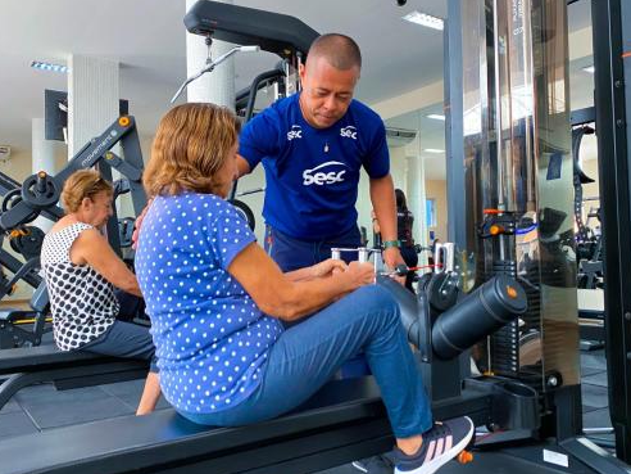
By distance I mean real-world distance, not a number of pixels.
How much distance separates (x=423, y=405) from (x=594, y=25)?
1457mm

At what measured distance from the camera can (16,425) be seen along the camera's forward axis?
2941 mm

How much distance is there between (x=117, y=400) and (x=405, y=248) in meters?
2.76

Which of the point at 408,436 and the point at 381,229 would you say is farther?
the point at 381,229

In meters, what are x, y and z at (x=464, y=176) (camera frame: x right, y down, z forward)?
(0.59, -0.24, 2.31)

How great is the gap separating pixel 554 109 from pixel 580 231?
4.73m

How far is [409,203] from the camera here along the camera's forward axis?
1013 centimetres

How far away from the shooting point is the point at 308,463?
1384mm

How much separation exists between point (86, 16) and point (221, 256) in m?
6.14

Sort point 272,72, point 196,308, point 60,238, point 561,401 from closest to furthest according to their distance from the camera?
1. point 196,308
2. point 561,401
3. point 60,238
4. point 272,72

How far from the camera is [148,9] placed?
6239 millimetres

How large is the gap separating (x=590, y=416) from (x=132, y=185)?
9.59 ft

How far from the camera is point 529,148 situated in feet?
6.76

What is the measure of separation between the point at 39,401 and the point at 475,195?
2.80m

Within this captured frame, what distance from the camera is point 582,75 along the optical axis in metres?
7.64

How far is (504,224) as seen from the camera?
2.04 meters

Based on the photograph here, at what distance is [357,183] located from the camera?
2.13m

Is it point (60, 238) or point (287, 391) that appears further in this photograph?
point (60, 238)

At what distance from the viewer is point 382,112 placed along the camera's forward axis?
10.1m

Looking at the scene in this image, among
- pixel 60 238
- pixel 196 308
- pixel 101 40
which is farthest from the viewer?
pixel 101 40

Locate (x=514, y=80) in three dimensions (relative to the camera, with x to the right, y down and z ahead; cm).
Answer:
(71, -56, 210)

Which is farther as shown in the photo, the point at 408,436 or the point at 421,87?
the point at 421,87

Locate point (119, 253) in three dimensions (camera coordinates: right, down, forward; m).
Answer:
(-1.28, 0.11, 3.83)
